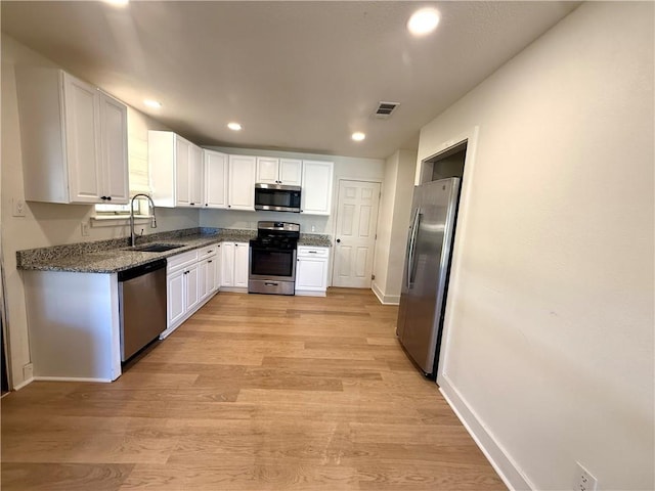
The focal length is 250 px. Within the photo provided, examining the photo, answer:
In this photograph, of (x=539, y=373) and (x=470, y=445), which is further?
(x=470, y=445)

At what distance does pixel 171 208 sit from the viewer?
363 centimetres

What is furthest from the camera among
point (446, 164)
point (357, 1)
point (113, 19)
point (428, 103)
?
point (446, 164)

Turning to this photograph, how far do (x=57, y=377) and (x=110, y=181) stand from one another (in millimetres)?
1621

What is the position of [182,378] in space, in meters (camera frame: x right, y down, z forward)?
(-1.19, 1.09, 2.05)

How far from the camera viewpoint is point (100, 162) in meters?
2.09

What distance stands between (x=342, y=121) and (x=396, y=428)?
113 inches

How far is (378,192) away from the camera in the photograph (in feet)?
15.7

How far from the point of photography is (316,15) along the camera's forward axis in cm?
132

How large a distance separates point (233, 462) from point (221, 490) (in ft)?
0.47

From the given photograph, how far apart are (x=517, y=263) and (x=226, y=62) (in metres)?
2.33

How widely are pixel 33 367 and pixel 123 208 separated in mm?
1599

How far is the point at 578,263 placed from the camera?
1.10m

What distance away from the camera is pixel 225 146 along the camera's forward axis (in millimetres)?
4395

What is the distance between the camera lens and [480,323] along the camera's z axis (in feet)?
5.65

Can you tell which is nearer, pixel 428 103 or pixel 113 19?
pixel 113 19

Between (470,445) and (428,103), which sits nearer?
(470,445)

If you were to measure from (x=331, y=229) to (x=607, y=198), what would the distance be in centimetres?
394

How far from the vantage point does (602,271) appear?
1.01 metres

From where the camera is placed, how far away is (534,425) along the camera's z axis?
1276mm

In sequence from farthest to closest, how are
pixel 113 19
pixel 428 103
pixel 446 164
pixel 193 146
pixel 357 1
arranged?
pixel 193 146 > pixel 446 164 > pixel 428 103 > pixel 113 19 > pixel 357 1

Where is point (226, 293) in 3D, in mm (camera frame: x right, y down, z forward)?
(-1681, 793, 4180)

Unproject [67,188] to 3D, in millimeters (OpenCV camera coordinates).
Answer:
(-1884, -411, 1813)
